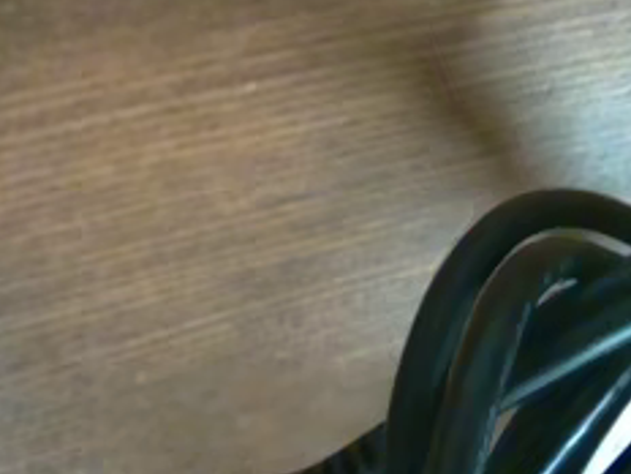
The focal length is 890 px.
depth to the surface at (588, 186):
7.9 in
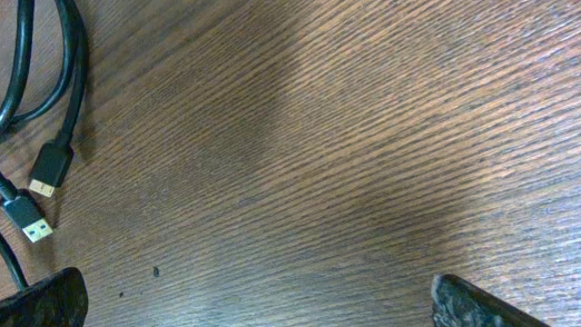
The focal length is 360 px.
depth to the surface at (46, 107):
7.5 in
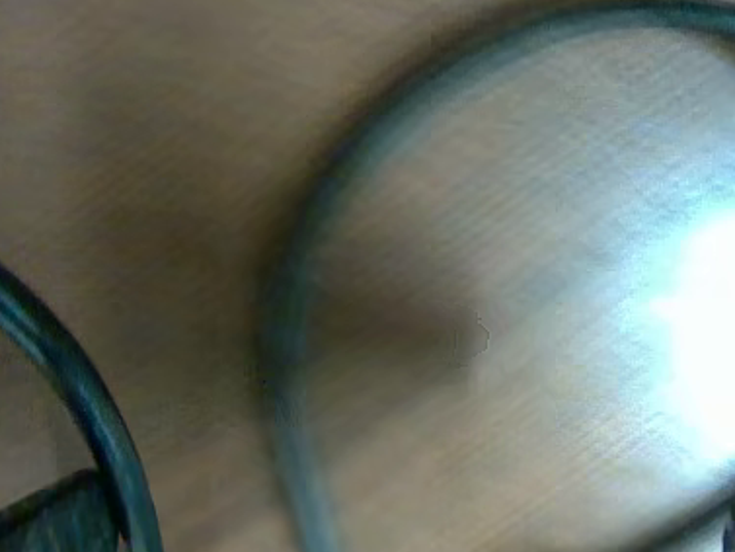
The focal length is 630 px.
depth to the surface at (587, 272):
5.1 in
